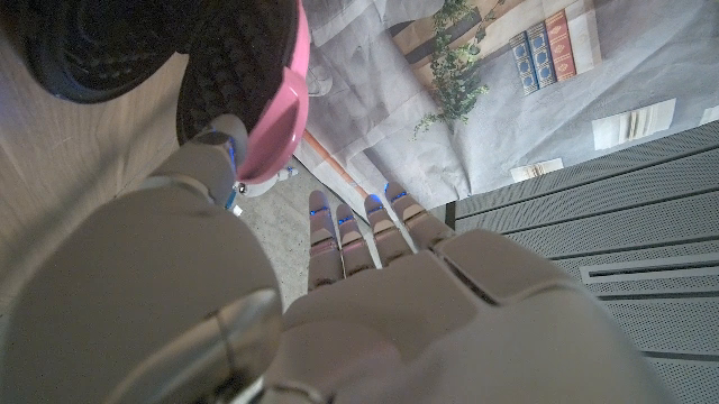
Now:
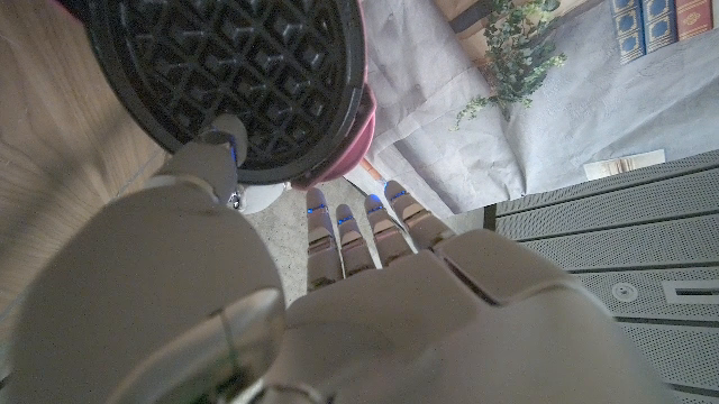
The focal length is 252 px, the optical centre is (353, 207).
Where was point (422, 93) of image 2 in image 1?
[386, 109]
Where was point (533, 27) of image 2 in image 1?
[463, 65]
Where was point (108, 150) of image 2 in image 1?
[134, 146]
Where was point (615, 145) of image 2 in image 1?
[529, 154]
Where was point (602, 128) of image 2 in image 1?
[519, 141]
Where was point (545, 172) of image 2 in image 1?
[483, 175]
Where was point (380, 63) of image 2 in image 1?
[351, 83]
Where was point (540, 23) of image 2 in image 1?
[468, 62]
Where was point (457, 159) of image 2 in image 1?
[416, 165]
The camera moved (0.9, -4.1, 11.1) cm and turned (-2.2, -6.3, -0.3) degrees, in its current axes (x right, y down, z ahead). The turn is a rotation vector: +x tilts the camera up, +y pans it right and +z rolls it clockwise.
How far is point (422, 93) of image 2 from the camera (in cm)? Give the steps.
In image 1: (386, 109)
Lens distortion: small, but non-square pixels can throw off triangulation
Depth ≈ 64.9 cm
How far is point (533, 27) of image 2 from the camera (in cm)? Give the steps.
In image 1: (463, 65)
Lens distortion: small, but non-square pixels can throw off triangulation
Depth ≈ 45.4 cm
